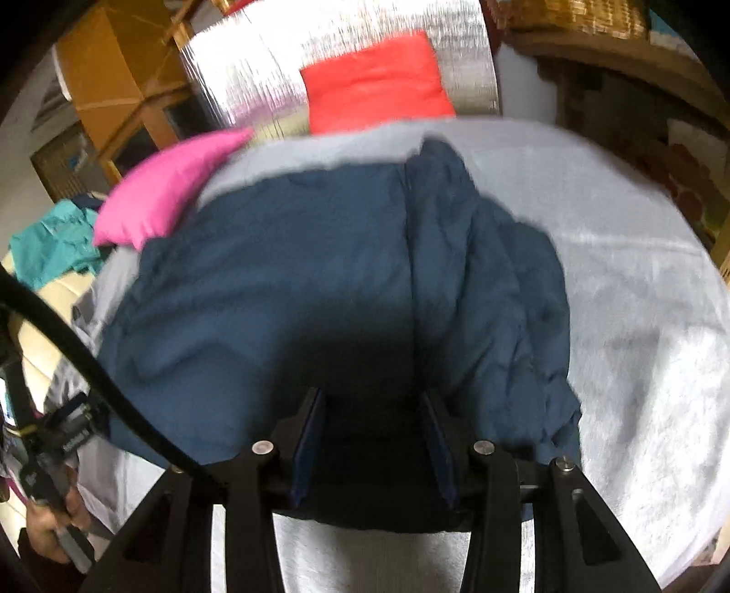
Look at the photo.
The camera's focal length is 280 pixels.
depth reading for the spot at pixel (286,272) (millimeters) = 174
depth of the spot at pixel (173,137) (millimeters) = 622
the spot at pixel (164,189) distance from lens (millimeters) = 418
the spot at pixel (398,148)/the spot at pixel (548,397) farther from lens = spot at pixel (398,148)
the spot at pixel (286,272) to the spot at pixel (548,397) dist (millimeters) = 171
